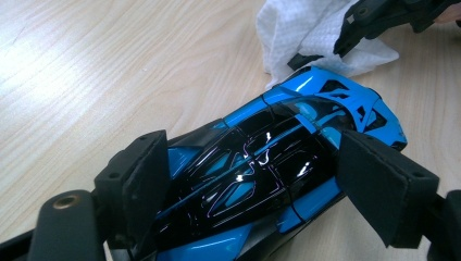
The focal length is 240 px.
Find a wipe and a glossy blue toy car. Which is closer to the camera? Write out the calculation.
Wipe: pixel (298, 24), depth ~ 13.1 cm
Glossy blue toy car: pixel (253, 187), depth ~ 9.3 cm
Compare the depths: 9.3 < 13.1
Answer: glossy blue toy car
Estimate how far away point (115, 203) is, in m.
0.062
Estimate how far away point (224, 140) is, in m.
0.105
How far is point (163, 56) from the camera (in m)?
0.184
